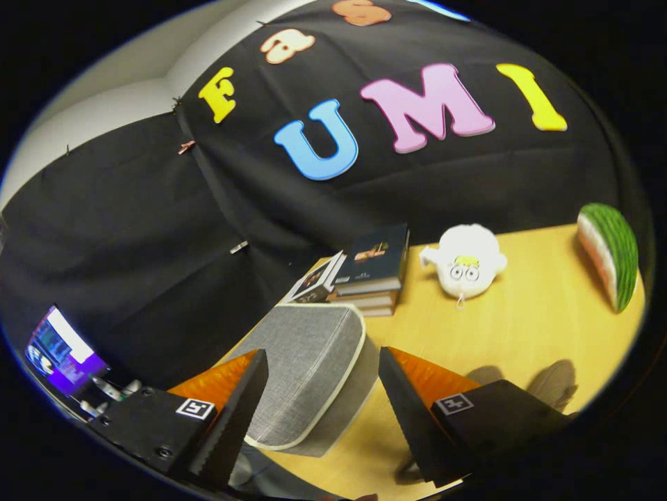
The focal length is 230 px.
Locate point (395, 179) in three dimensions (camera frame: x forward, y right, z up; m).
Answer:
(0.741, 0.217, 0.283)

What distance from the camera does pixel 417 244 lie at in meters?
0.828

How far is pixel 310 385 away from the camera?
23.1 cm

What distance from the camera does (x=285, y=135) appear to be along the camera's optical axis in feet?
2.683

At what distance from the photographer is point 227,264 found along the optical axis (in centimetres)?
108.7

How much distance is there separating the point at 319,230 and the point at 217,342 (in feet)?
2.585

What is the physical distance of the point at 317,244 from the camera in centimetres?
103.3

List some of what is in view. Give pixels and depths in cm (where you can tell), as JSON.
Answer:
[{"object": "wooden table", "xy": [520, 328]}, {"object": "white plush toy", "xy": [464, 261], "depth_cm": 41.6}, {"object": "watermelon-slice toy", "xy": [611, 254]}, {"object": "grey fabric storage box", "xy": [308, 365]}, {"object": "lit screen", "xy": [62, 351]}]

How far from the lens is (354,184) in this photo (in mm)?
817

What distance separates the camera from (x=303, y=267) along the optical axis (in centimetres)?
113.7

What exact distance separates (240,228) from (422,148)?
3.184 ft

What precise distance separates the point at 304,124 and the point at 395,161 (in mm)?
391

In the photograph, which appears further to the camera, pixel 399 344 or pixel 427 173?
pixel 427 173

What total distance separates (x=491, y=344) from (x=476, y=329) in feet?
0.180

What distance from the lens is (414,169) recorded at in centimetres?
69.1

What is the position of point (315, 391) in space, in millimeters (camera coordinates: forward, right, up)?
(232, -20, -200)

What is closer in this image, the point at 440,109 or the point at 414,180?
the point at 440,109

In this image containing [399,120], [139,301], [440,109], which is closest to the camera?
[440,109]
